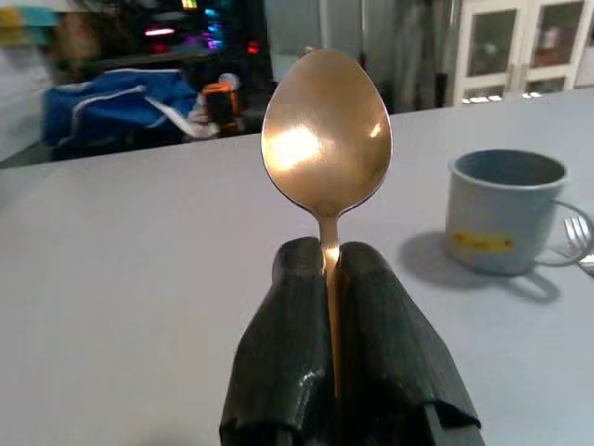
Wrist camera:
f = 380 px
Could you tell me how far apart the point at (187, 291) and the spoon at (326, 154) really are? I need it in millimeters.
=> Best guess: 237 mm.
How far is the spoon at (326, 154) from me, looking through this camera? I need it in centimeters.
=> Maybe 12.1 cm.
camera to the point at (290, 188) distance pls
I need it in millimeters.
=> Maybe 120 mm.
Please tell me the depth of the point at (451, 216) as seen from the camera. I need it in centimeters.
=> 30.8 cm.
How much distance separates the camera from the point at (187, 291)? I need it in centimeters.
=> 31.9 cm.
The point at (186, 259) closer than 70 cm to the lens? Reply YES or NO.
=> YES
